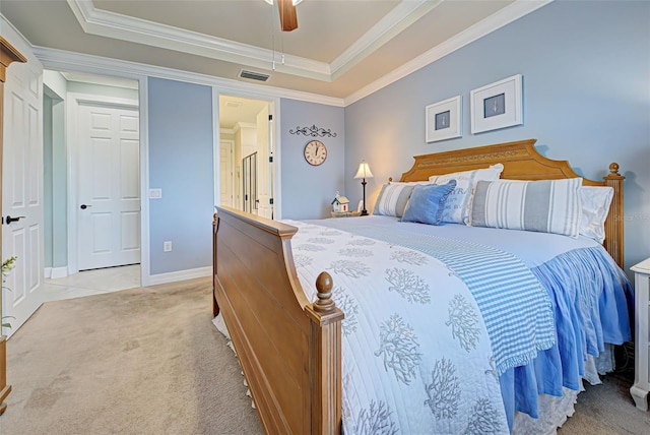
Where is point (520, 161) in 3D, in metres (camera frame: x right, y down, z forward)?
(1.54, -0.45, 2.29)

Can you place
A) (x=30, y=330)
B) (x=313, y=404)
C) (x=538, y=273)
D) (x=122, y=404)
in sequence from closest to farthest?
(x=313, y=404) < (x=538, y=273) < (x=122, y=404) < (x=30, y=330)

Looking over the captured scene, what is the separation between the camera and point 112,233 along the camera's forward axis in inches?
168

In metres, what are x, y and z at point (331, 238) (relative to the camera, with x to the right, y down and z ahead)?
(0.04, 0.11, 1.58)

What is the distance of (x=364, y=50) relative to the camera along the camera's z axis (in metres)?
3.16

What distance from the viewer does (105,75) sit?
3.18m

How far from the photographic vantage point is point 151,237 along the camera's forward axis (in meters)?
3.44

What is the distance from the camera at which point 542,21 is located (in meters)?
2.15

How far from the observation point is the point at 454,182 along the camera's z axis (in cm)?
223

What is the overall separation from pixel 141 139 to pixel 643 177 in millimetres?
4378

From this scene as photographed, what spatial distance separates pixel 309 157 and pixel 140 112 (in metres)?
2.19

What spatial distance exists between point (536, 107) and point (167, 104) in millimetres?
3761

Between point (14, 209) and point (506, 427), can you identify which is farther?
point (14, 209)

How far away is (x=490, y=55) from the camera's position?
253 centimetres

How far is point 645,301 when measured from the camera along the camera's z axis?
138 cm

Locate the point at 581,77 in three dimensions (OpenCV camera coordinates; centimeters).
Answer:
(175, -95, 198)

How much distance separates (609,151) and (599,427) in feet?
5.21

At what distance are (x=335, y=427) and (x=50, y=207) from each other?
472 centimetres

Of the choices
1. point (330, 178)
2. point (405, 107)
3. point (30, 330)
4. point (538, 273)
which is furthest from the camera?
point (330, 178)

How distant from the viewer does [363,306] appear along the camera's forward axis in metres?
0.82

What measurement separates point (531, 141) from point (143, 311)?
355 centimetres

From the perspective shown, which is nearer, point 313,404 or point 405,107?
point 313,404

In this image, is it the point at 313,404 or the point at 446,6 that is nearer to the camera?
the point at 313,404
